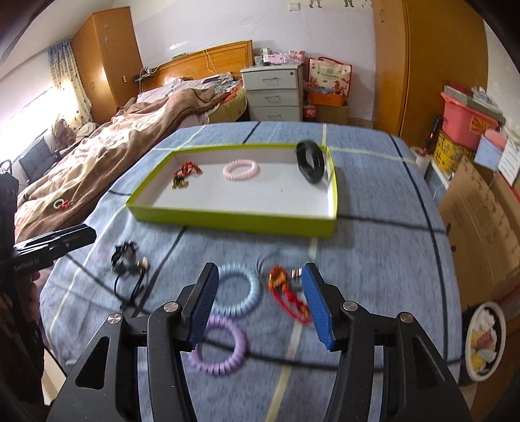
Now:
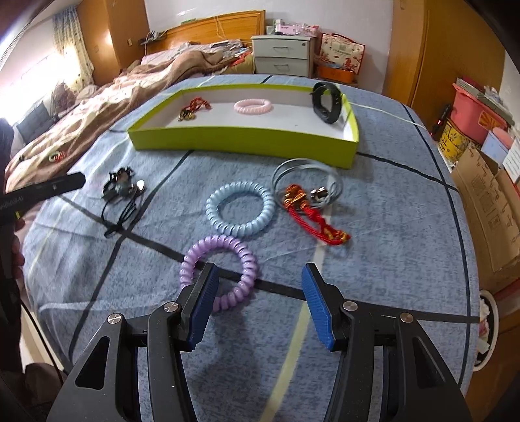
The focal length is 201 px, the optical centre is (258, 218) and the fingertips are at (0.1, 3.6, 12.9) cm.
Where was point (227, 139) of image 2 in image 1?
[217, 221]
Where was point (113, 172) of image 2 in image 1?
[119, 245]
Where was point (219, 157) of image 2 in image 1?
[211, 236]
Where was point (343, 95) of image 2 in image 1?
[327, 149]
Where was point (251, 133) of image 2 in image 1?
[237, 217]
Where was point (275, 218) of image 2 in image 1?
[260, 299]
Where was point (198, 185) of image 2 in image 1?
[194, 267]
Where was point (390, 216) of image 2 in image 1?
[367, 284]
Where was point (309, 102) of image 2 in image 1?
[294, 159]
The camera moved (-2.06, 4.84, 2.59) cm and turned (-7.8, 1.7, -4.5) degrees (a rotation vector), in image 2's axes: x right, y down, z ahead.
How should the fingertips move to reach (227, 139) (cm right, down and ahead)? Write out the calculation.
Same point in image 1: (217, 221)
Lens distortion: too large to triangulate
Depth: about 18.8 cm
Right of the camera: about -3.1 cm
Down from the camera: about -7.9 cm
Offset = (right, down, depth) - fingertips = (-3.1, -7.9, 18.8) - (0.1, 3.6, 12.9) = (-3.2, -11.5, 5.9) cm
Between the fingers? no
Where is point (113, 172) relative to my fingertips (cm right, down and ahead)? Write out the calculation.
Same point in image 1: (119, 245)
Lens distortion: too large to triangulate
Depth: about 19.3 cm
Right of the camera: about -17.7 cm
Down from the camera: about -5.6 cm
Offset = (right, down, depth) - fingertips = (-17.7, -5.6, 19.3) - (0.1, 3.6, 12.9) = (-17.8, -9.2, 6.4) cm
Between the fingers? no
